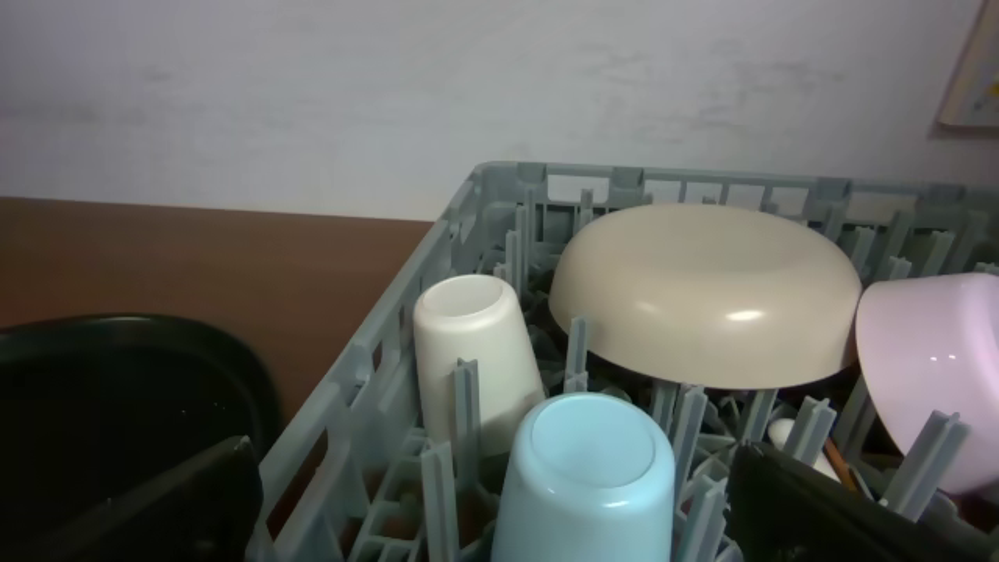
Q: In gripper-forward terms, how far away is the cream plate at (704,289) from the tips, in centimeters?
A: About 18.8 cm.
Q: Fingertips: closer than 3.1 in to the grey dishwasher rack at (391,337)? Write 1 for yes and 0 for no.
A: 0
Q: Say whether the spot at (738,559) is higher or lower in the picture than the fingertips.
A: The spot at (738,559) is lower in the picture.
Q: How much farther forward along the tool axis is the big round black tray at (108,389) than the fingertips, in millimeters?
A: About 227 mm along the axis.
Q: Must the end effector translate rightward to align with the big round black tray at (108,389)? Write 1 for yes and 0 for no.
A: 0
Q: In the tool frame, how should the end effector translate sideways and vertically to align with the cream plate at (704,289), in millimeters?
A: To center the cream plate at (704,289) on the tool axis, the gripper moves 118 mm right and 53 mm down.
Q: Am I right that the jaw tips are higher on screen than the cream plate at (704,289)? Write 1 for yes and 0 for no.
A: 0.
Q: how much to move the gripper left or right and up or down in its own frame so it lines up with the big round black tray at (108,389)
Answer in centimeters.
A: The alignment correction needed for the big round black tray at (108,389) in the end effector's frame is 28.5 cm left and 15.5 cm down.
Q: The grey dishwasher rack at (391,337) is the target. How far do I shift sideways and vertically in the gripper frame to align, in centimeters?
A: The gripper should go 5.8 cm left and 7.4 cm down.
